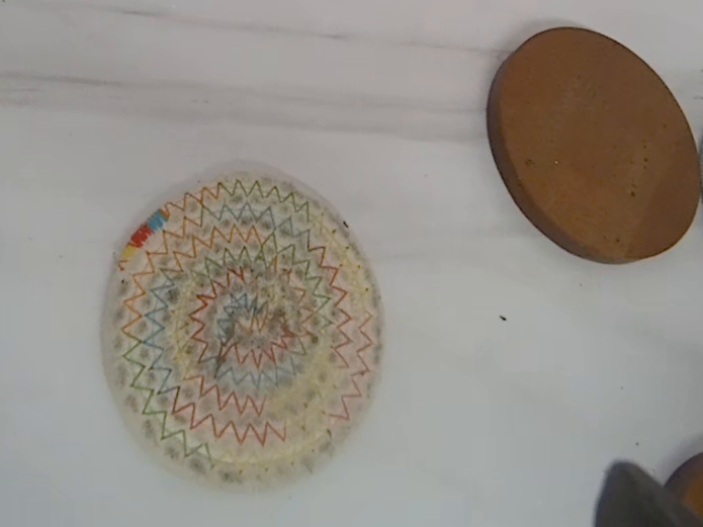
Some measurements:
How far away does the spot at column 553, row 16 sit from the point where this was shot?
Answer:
Roughly 352 millimetres
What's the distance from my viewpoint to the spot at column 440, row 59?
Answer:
Roughly 318 millimetres
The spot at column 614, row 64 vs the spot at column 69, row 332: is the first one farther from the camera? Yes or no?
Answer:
Yes
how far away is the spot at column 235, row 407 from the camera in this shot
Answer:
Roughly 248 millimetres
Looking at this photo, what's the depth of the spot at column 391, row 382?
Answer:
Roughly 276 millimetres
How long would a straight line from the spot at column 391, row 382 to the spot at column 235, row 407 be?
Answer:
Roughly 62 millimetres
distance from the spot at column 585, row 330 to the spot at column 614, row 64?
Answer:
Roughly 123 millimetres
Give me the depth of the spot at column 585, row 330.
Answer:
Roughly 313 millimetres
